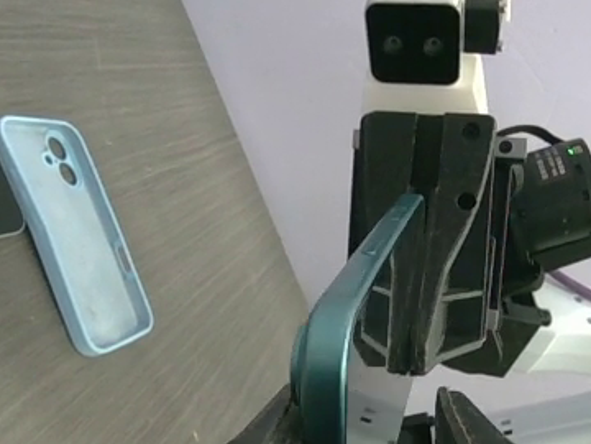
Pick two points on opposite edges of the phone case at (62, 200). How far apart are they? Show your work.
Actual span ≈ 15.3 cm
Opposite edges: (30, 118), (120, 346)
Apparent span = √((120 - 30)² + (346 - 118)²) = 245 px
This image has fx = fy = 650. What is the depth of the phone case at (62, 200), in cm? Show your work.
Distance from the camera = focal length · actual span / apparent span = 650 · 15.3 / 245 = 40.6 cm
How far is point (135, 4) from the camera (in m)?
0.605
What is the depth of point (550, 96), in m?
0.732
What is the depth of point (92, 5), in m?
0.527
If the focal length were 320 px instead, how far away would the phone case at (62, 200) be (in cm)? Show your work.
Distance from the camera = focal length · actual span / apparent span = 320 · 15.3 / 245 = 20.0 cm
